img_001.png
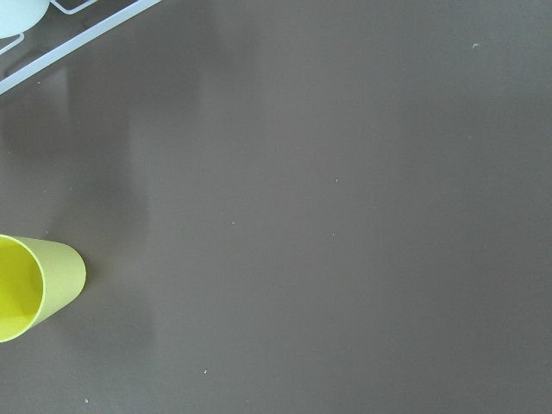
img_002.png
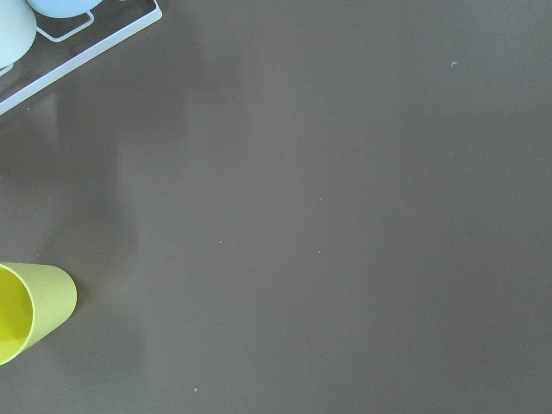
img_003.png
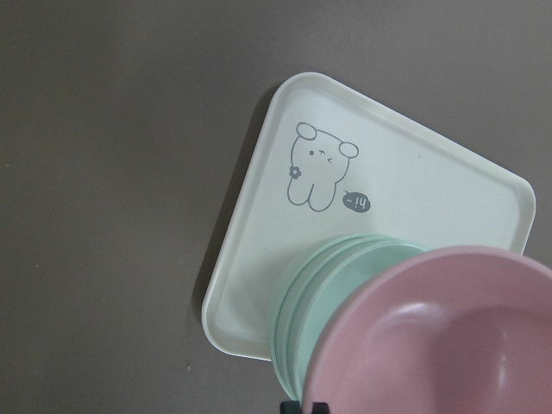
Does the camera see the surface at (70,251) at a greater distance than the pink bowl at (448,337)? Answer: yes
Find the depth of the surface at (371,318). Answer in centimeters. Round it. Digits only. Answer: 21
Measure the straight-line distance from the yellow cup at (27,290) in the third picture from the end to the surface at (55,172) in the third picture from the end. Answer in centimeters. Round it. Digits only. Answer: 11
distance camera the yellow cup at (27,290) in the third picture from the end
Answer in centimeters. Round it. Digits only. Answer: 35
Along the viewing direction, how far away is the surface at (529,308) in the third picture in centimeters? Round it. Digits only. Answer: 20
